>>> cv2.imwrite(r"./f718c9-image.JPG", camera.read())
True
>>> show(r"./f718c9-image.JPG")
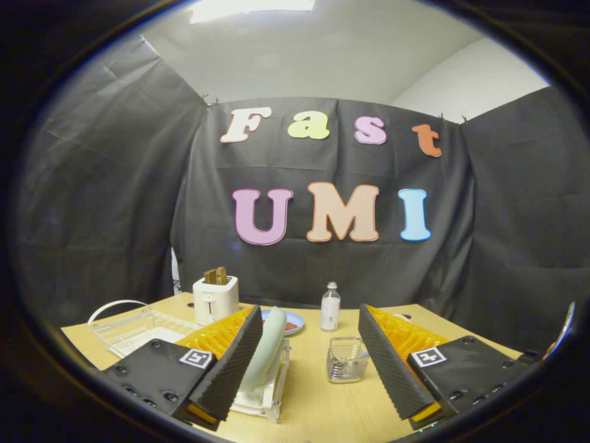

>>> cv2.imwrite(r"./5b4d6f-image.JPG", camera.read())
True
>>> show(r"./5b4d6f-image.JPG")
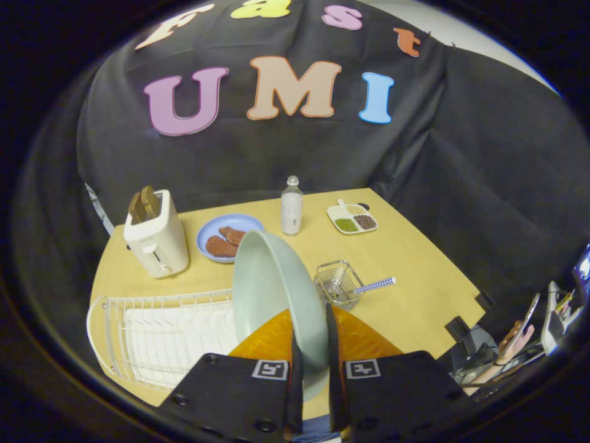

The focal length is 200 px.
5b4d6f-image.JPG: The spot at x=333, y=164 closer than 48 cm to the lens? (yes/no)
no
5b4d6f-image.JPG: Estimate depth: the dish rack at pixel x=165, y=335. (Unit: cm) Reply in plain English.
Roughly 31.4 cm.
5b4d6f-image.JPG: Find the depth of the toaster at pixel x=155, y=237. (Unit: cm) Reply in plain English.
36.6 cm or so.
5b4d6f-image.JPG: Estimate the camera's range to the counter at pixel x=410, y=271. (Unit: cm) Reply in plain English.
I'd say 51.6 cm.
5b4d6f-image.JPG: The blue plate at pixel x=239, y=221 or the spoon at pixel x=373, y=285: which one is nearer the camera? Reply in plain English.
I'd say the spoon.
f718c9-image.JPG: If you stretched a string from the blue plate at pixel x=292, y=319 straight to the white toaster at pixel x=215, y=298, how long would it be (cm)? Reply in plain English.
Best guess: 31.0 cm.
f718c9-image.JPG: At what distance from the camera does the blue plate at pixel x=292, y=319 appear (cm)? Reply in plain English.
It's roughly 66.5 cm from the lens.
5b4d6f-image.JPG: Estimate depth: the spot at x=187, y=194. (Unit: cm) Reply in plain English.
Roughly 76.9 cm.
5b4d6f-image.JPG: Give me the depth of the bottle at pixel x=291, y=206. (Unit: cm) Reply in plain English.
It's about 55.8 cm away.
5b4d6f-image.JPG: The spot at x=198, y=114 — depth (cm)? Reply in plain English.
55.9 cm from the camera.
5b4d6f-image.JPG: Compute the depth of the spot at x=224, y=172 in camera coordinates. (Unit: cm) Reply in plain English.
It's about 76.2 cm away.
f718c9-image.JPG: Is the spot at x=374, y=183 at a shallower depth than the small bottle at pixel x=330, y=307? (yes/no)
no
